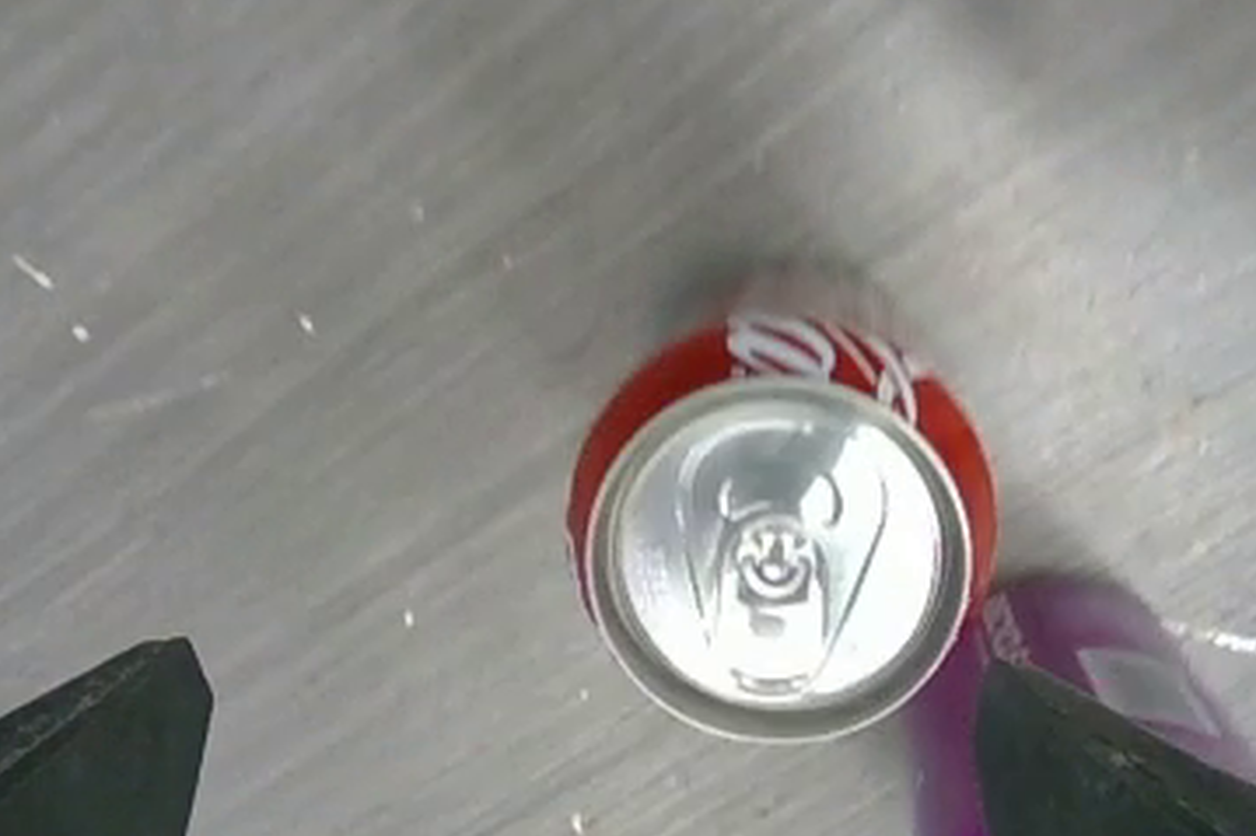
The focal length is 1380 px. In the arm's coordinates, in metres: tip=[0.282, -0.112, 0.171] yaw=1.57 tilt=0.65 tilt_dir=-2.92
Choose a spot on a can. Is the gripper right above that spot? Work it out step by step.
Can: at (781, 501)
Going straight down, the gripper lands at: (640, 556)
Offset right in the picture ≈ 0.020 m
Offset up in the picture ≈ 0.010 m
Picture right, in the arm's axes = (cos(yaw), sin(yaw)) = (cos(1.57), sin(1.57)) = (0.001, 1.000)
Picture up, in the arm's axes = (-sin(yaw), cos(yaw)) = (-1.000, 0.001)
Move = offset right · picture right + offset up · picture up = 0.020 · (0.001, 1.000) + 0.010 · (-1.000, 0.001) = (-0.010, 0.020) m
Target = tip + move = (0.282, -0.112) + (-0.010, 0.020) = (0.272, -0.092) m
Length of the move = √((-0.010)² + 0.020²) = 0.022 m
Lined up (within 0.02 m)? 0.022 ≥ 0.02, so no
